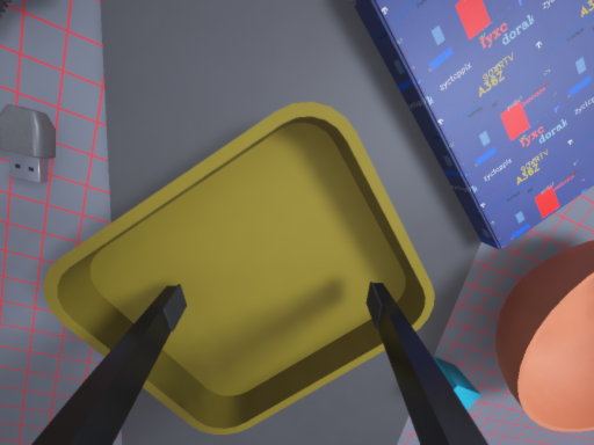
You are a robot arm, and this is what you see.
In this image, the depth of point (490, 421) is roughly 20.7 cm.
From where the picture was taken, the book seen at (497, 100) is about 11.1 cm away.
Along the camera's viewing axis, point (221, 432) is 14.1 cm out.
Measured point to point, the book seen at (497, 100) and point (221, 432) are 24.0 cm apart.
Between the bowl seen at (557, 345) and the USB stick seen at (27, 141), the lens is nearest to the USB stick.
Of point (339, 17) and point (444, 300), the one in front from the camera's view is point (339, 17).
